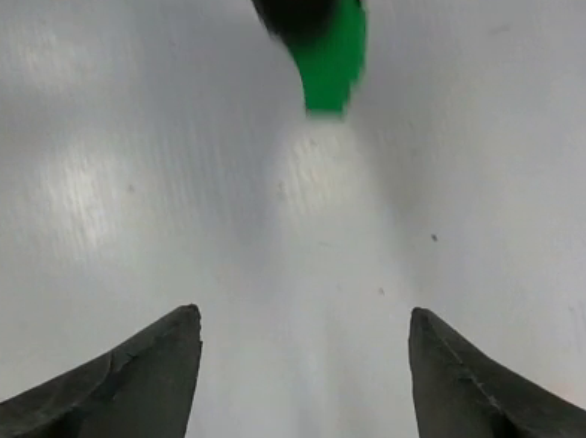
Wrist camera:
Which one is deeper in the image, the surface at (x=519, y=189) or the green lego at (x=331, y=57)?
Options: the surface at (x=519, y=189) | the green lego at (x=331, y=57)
the surface at (x=519, y=189)
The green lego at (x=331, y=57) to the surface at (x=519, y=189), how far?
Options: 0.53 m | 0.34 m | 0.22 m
0.22 m
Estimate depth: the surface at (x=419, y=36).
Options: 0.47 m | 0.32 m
0.32 m
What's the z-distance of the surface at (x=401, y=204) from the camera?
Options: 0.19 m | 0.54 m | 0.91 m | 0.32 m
0.32 m
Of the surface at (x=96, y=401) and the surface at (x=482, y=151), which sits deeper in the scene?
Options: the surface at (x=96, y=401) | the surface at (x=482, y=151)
the surface at (x=482, y=151)
